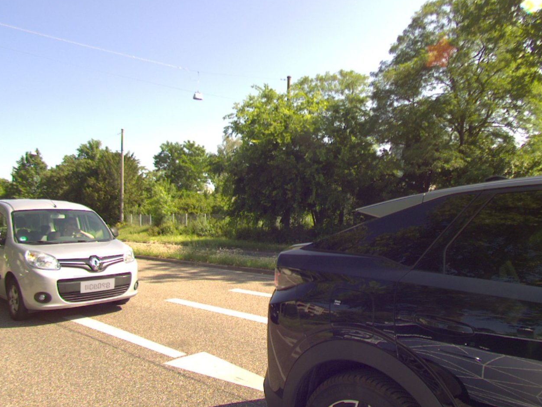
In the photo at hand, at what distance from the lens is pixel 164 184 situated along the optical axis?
5551cm

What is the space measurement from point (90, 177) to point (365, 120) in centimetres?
4087

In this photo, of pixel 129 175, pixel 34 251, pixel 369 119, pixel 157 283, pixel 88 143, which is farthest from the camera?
pixel 88 143

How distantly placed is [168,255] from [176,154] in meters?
51.6

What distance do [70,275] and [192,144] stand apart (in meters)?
57.5

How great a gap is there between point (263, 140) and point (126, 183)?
3375 centimetres

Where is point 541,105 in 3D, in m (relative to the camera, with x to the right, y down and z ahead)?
(13.10, -4.62, 20.97)

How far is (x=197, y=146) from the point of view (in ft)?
210

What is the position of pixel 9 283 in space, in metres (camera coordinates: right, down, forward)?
(-3.80, 1.13, 6.31)

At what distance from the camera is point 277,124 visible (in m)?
22.8

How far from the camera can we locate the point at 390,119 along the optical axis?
1865 cm

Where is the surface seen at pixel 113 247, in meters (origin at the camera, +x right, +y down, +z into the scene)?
(-2.53, 0.69, 6.98)

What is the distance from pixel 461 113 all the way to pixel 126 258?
1741 cm

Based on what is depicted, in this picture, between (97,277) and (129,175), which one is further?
(129,175)

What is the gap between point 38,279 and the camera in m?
5.90

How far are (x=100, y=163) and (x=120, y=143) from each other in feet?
20.4

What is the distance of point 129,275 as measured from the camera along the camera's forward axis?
676cm

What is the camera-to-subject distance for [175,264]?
44.8 ft

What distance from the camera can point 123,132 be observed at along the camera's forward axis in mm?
48758

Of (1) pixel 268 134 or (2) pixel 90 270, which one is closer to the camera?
(2) pixel 90 270

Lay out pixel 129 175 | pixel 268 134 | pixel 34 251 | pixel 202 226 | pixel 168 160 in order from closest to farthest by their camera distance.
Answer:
1. pixel 34 251
2. pixel 268 134
3. pixel 202 226
4. pixel 129 175
5. pixel 168 160

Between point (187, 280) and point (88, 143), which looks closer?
point (187, 280)

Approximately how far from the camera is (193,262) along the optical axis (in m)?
13.2
